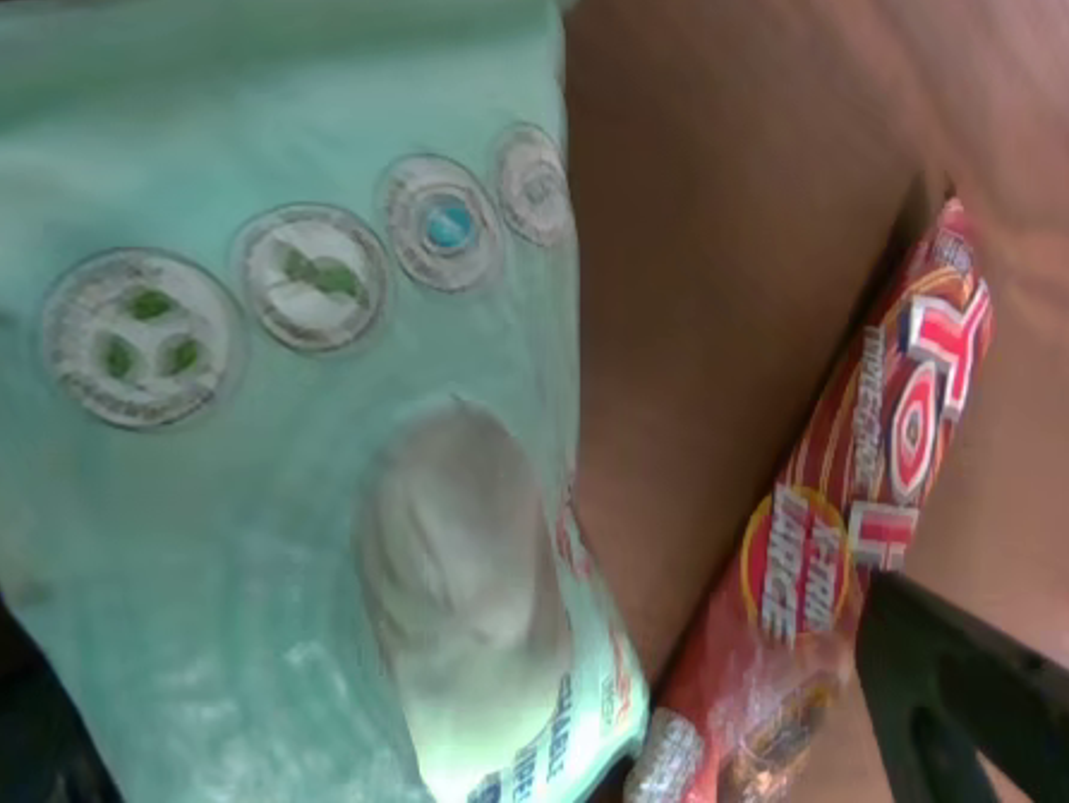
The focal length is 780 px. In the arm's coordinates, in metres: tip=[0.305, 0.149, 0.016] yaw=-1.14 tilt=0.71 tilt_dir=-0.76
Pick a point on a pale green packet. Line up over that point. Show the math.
Pale green packet: at (288, 420)
Where the gripper would land: (381, 575)
Offset right in the image ≈ -0.026 m
Offset up in the image ≈ 0.034 m
Image right, in the arm's axes = (cos(yaw), sin(yaw)) = (cos(-1.14), sin(-1.14)) = (0.418, -0.909)
Image up, in the arm's axes = (-sin(yaw), cos(yaw)) = (0.909, 0.418)
Move = offset right · image right + offset up · image up = -0.026 · (0.418, -0.909) + 0.034 · (0.909, 0.418) = (0.020, 0.038) m
New position = tip + move = (0.305, 0.149) + (0.020, 0.038) = (0.325, 0.187) m
Length of the move = √(0.020² + 0.038²) = 0.043 m
Lined up before moving (within 0.02 m)? 0.043 ≥ 0.02, so no
